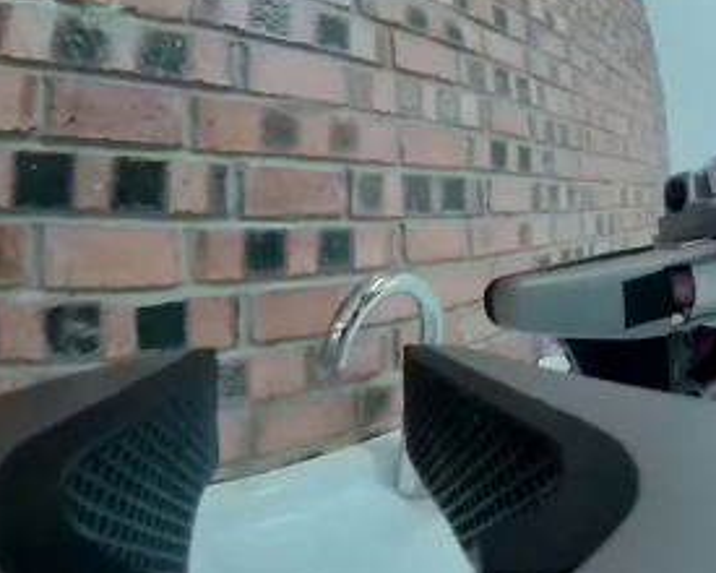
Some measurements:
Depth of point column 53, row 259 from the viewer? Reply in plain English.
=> Seen from the camera, point column 53, row 259 lies at a depth of 26.1 cm.
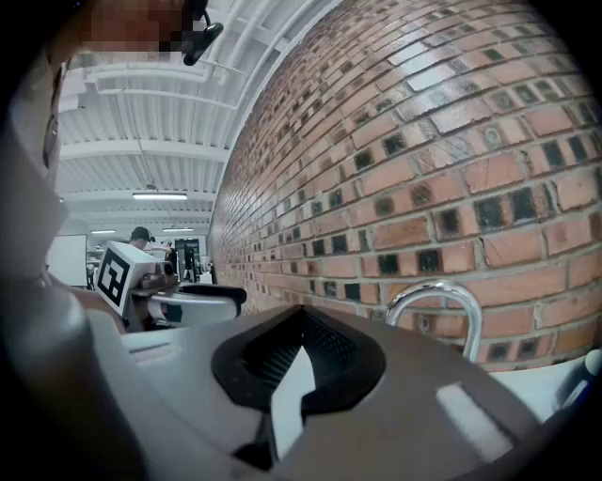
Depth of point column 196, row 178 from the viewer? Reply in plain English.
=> Seen from the camera, point column 196, row 178 lies at a depth of 250.8 cm.
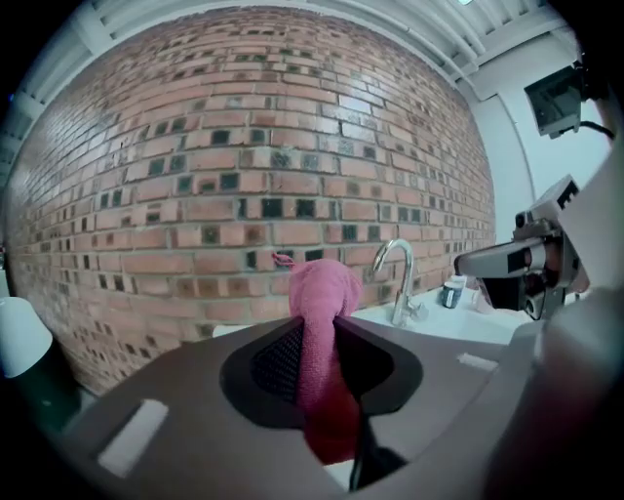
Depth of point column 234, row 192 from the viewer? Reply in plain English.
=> Seen from the camera, point column 234, row 192 lies at a depth of 29.5 cm.
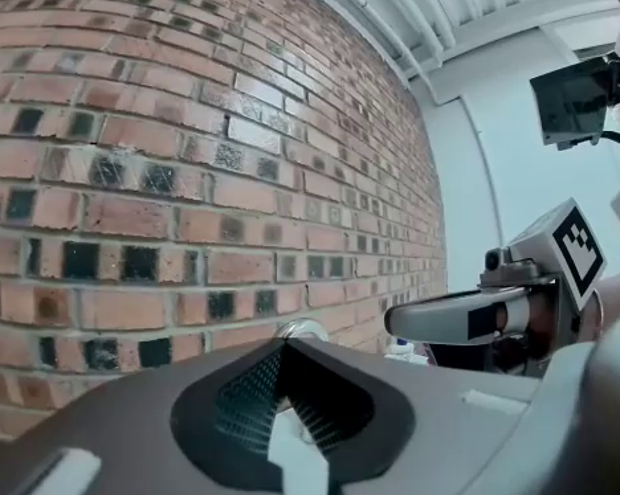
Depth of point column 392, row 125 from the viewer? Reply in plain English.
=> Seen from the camera, point column 392, row 125 lies at a depth of 83.1 cm.
